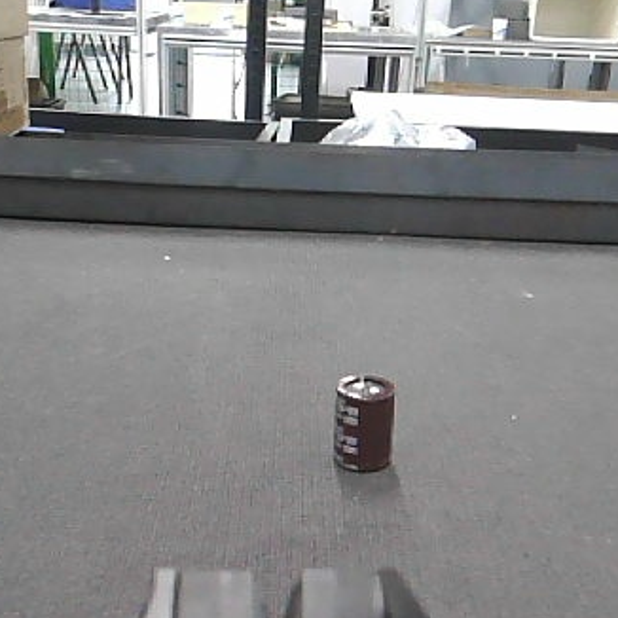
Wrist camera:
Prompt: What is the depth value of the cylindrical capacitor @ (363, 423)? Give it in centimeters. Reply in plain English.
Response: Looking through the camera, the cylindrical capacitor @ (363, 423) is about 45.9 centimeters away.

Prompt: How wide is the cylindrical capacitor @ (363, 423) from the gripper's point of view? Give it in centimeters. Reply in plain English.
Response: The cylindrical capacitor @ (363, 423) measures 2.9 centimeters across.

